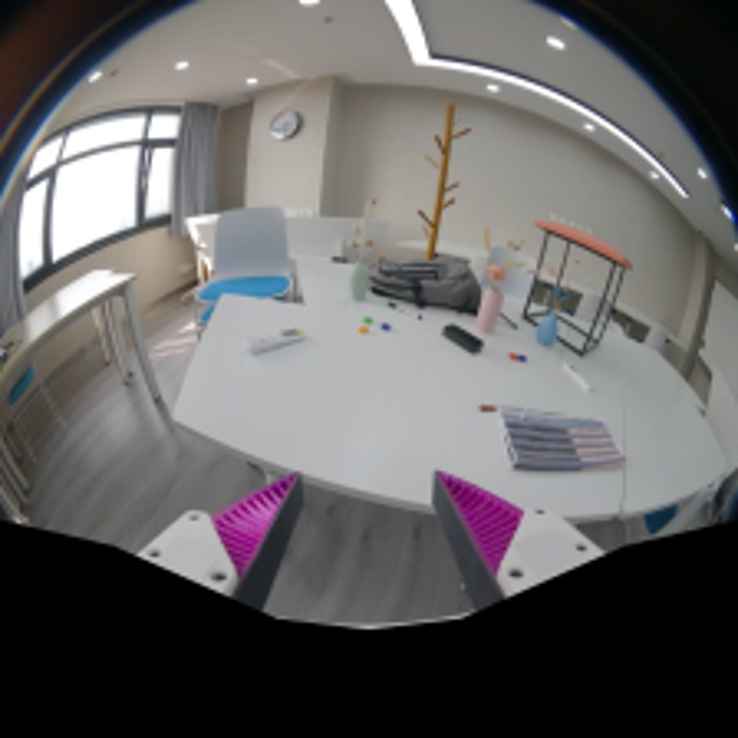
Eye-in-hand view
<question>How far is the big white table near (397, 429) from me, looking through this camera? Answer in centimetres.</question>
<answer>52.2 cm</answer>
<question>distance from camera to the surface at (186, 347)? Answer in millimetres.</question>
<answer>2052 mm</answer>
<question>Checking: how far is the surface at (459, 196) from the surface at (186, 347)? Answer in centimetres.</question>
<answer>296.7 cm</answer>
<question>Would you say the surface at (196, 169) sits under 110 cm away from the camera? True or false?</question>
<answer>false</answer>
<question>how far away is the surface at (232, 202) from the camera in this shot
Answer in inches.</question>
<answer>118.2 in</answer>
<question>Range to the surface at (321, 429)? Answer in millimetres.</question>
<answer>502 mm</answer>
